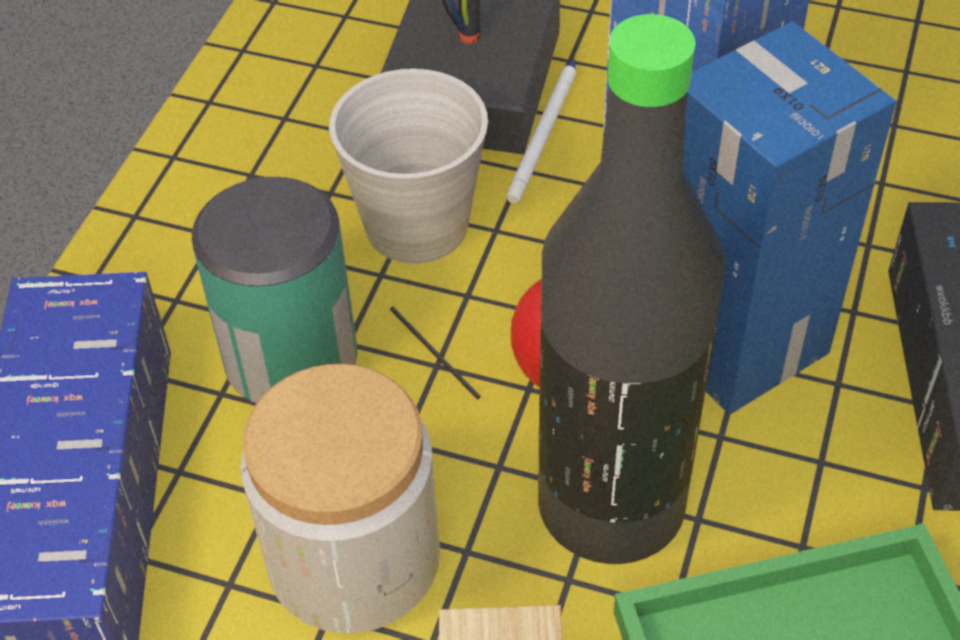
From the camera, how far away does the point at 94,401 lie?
0.71m

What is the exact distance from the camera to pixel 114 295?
0.75 meters

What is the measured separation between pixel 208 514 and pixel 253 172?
247mm

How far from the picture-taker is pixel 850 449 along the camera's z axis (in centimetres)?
76.5

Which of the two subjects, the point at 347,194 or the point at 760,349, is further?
the point at 347,194

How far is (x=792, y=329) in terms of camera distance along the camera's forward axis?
755 millimetres

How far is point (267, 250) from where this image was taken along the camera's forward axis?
715 mm

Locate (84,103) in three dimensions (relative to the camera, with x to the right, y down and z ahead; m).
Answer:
(-0.562, -0.308, 2.075)

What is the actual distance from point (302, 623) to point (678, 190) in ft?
0.97

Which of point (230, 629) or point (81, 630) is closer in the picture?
point (81, 630)

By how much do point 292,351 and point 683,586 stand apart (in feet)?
0.75

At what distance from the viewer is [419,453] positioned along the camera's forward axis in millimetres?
640

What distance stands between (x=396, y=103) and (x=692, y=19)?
0.20 meters

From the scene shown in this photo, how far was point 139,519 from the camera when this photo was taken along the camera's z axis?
0.72 metres

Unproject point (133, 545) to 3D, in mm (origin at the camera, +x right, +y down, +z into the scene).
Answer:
(-167, 108, 702)

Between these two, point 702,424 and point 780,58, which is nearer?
point 780,58

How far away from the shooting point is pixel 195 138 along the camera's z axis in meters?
0.93

